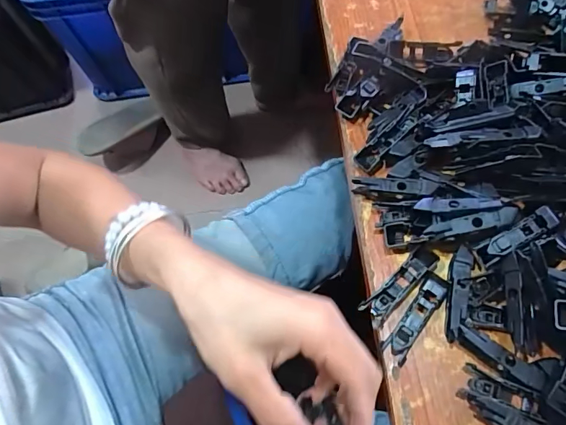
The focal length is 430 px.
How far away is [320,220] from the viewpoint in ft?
1.77

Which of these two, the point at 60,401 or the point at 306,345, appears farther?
the point at 60,401

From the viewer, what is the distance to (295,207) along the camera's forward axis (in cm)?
54.1

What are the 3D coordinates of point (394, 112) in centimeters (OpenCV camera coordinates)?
(9.3, -8.3, 35.2)

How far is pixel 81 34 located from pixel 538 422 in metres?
1.05

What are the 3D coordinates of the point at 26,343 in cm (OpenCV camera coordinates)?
(-19.4, 10.0, 35.6)

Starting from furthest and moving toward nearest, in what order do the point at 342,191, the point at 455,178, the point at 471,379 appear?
1. the point at 342,191
2. the point at 455,178
3. the point at 471,379

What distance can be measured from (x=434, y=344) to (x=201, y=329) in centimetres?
16.2

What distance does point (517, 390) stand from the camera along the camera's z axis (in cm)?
26.5

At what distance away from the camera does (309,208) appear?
53.9cm

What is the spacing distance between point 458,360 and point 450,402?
28 millimetres

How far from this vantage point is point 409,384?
283 mm

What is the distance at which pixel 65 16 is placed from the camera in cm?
93.6

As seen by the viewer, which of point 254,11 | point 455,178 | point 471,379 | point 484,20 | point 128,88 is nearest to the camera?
point 471,379

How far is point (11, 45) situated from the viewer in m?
1.02

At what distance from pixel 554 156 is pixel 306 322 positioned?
9.08 inches

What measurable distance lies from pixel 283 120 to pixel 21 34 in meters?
0.58

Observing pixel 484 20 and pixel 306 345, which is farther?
pixel 484 20

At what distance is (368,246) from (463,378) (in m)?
0.11

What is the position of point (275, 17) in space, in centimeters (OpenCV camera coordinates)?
(-1.1, -36.5, 82.6)

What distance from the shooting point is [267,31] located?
2.851ft

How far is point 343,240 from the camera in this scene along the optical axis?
53.7 centimetres

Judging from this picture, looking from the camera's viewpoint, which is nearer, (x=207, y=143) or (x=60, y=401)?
(x=60, y=401)
